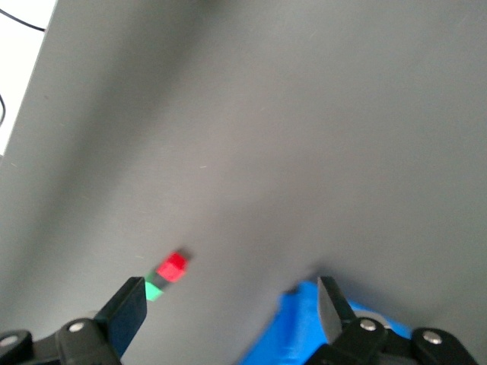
The true width of the red cube near (174, 265) is 5 cm.
The green cube near (153, 293) lies at roughly 60 cm from the camera.
The range from the camera to the red cube near (174, 265) is 55 cm.
